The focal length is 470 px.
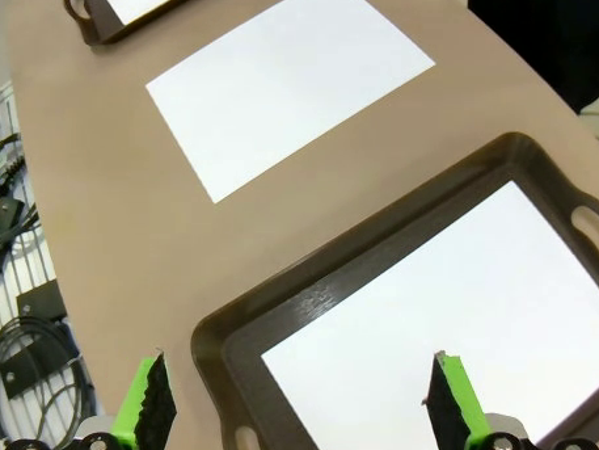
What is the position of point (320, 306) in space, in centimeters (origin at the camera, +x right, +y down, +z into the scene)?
(1.9, 7.5, 43.0)

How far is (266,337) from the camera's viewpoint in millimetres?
429

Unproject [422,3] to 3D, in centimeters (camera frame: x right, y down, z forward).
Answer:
(15.8, -28.3, 54.7)

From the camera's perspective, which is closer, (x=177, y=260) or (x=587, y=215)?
(x=587, y=215)

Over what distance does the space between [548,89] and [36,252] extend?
771 mm

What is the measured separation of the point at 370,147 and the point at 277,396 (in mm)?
265

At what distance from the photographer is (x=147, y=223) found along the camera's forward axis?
50.5 centimetres

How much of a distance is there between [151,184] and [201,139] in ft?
0.252

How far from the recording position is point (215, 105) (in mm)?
544

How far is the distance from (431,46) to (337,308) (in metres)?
0.326

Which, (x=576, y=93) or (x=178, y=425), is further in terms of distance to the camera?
(x=576, y=93)

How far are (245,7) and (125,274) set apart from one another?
1.264 feet

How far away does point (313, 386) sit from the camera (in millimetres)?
406

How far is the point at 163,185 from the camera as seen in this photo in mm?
517

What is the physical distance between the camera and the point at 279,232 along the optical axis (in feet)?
1.545

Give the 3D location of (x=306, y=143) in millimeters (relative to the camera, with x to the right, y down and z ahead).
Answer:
(7, -87, 502)

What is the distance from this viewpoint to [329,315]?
1.398 ft

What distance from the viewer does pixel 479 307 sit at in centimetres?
40.3

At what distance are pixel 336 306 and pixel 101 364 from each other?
255 mm

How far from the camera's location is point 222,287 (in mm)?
463

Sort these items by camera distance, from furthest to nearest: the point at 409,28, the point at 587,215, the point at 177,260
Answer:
the point at 409,28 → the point at 177,260 → the point at 587,215

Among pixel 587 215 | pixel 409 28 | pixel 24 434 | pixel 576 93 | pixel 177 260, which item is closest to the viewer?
pixel 587 215

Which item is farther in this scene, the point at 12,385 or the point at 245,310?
the point at 12,385
